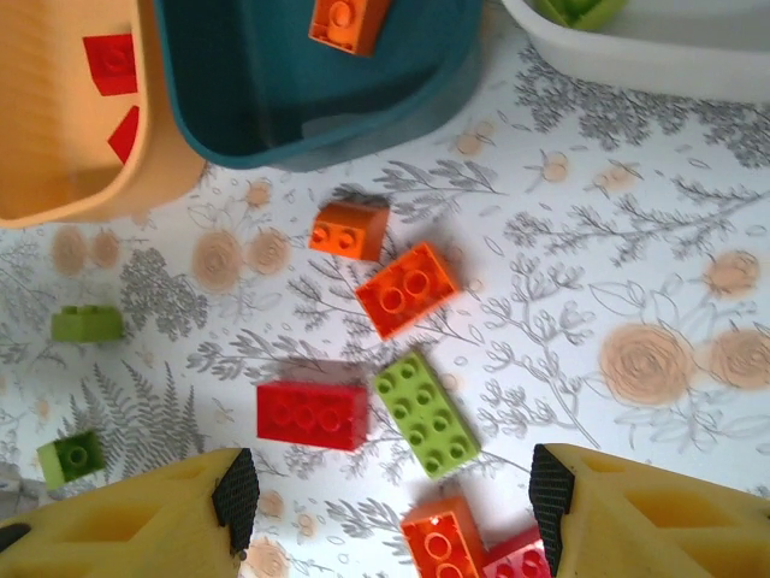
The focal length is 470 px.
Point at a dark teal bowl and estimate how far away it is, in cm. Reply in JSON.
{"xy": [262, 95], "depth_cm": 29.6}
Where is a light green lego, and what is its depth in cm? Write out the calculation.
Position in the image: (428, 420)
Edges: (393, 365), (458, 466)
Apparent size = sqrt((458 - 393)^2 + (466 - 365)^2) = 120 px
Physical size ≈ 6.3 cm
Distance = focal length * physical size / apparent size = 470 * 6.3 / 120 = 24.7 cm
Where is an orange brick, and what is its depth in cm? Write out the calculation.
Position in the image: (349, 229)
Edges: (315, 221), (382, 235)
Apparent size = sqrt((382 - 315)^2 + (235 - 221)^2) = 68 px
Physical size ≈ 3.7 cm
Distance = focal length * physical size / apparent size = 470 * 3.7 / 68 = 25.6 cm
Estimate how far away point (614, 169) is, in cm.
22.7
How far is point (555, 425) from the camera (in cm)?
23.8
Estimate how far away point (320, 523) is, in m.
0.29
